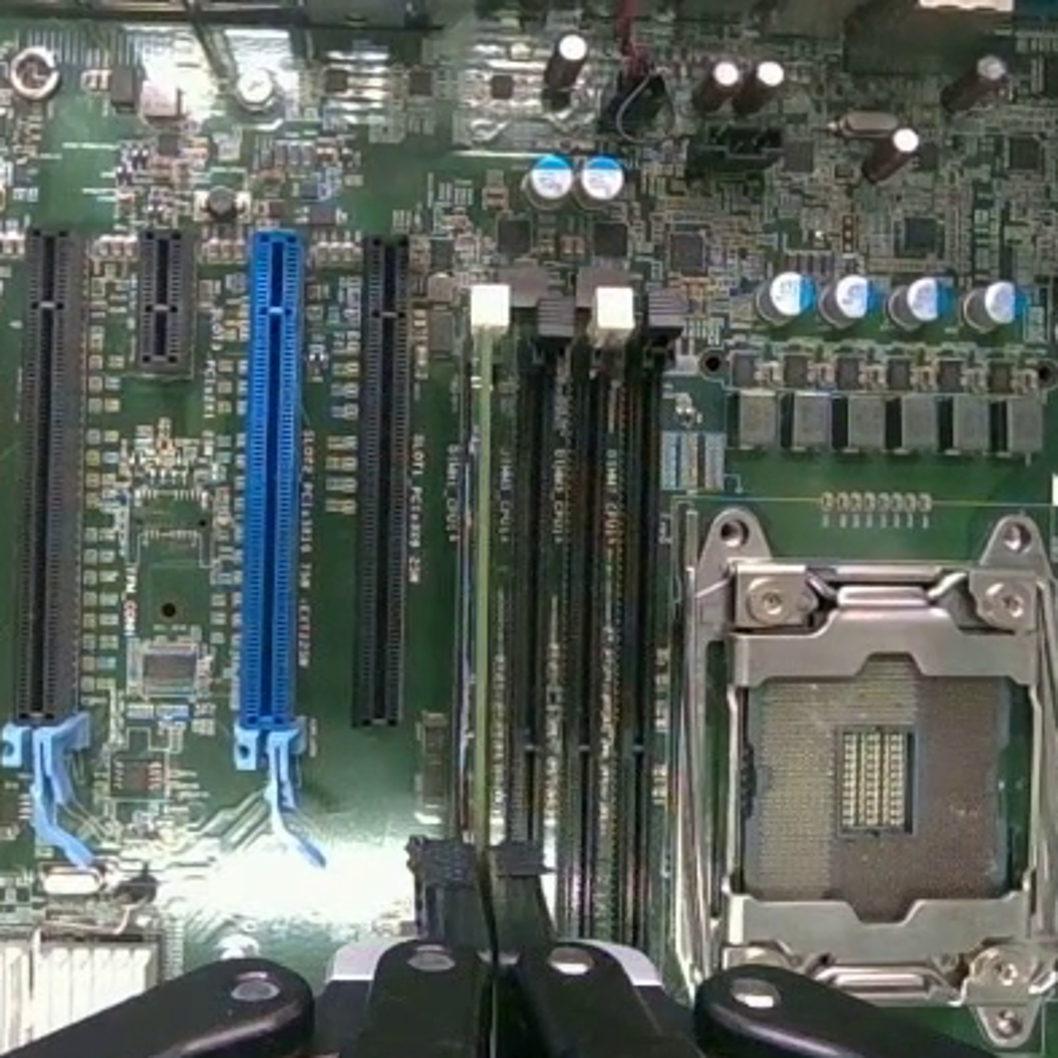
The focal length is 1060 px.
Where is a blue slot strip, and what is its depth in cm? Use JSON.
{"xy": [275, 251], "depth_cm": 19.5}
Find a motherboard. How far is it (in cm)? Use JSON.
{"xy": [294, 475], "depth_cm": 19.9}
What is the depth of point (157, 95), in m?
0.203
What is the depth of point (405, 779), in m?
0.203
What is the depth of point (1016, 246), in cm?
20.9
